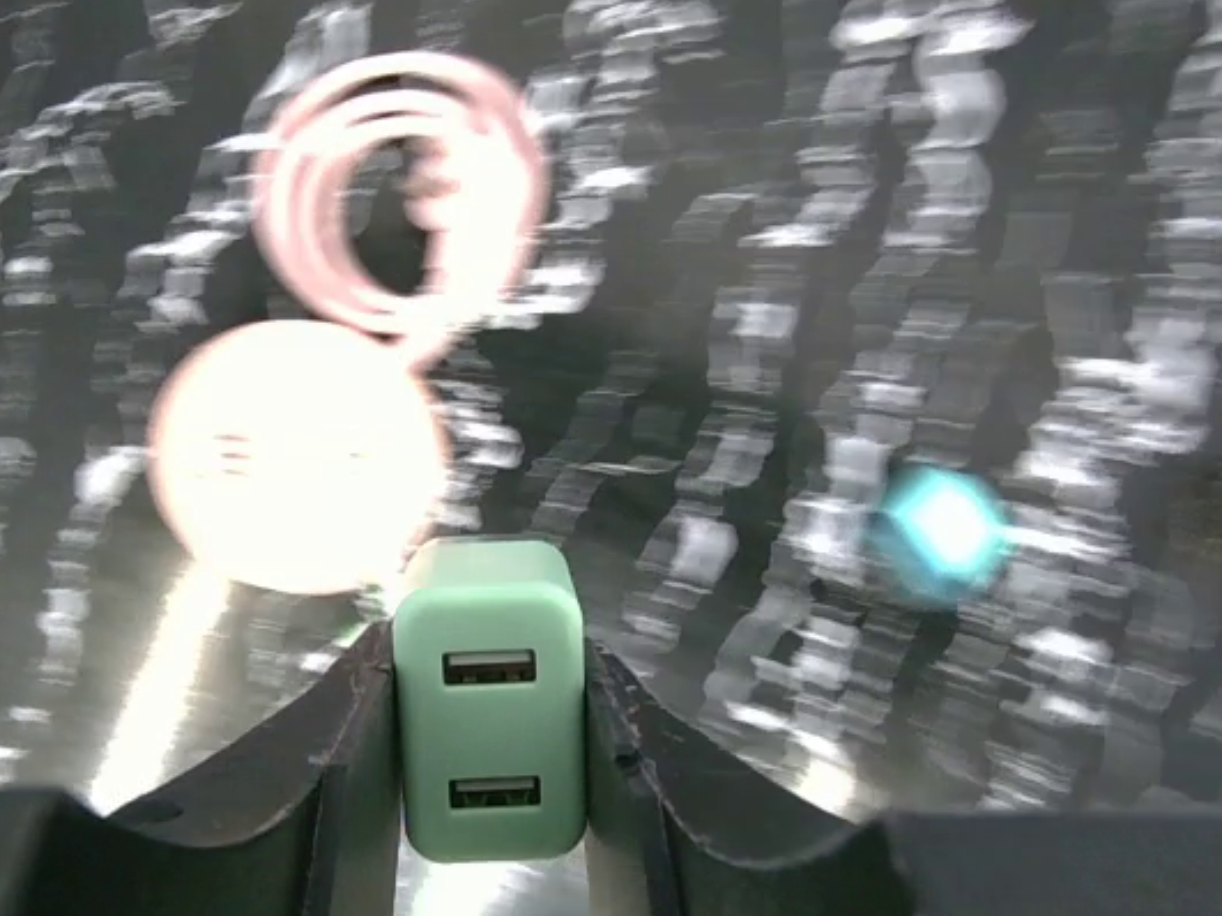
<question>If pixel size alone were used to judge real size, would that method underestimate or overestimate the green USB charger at (x=489, y=620) relative to the pink round socket at (x=300, y=452)?
[A] underestimate
[B] overestimate</question>
<answer>[B] overestimate</answer>
<question>Going left to right through the image, is the pink round socket at (x=300, y=452) the first of the green USB charger at (x=489, y=620) and the pink round socket at (x=300, y=452) you would count?
[A] yes
[B] no</question>
<answer>[A] yes</answer>
<question>Suppose this photo were printed on window glass so it reads correctly from indoors. Seen from outdoors, is the green USB charger at (x=489, y=620) to the right or left of the pink round socket at (x=300, y=452)?
[A] right
[B] left</question>
<answer>[B] left</answer>
<question>Judging sizes from this photo as if everything were the same distance away, would you underestimate or overestimate the size of the pink round socket at (x=300, y=452) relative to the green USB charger at (x=489, y=620)?
[A] overestimate
[B] underestimate</question>
<answer>[B] underestimate</answer>
